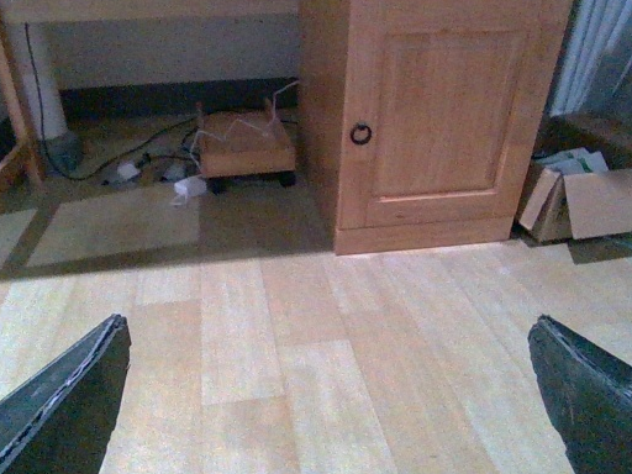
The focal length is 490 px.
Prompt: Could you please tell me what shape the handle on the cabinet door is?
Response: A round ring

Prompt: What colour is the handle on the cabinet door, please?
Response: Black or very dark

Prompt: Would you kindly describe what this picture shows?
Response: A wooden desk with a cabinet door stands on a light wooden floor, with cables and a small wheeled wooden stand beneath it, an open cardboard box to the right, and two dark gripper fingers at the lower edges.

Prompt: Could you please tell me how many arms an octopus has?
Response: An octopus has eight arms.

Prompt: Is the floor located at x=261, y=291 nearer to the camera than pixel x=617, y=383, or the other way round?
Response: pixel x=617, y=383

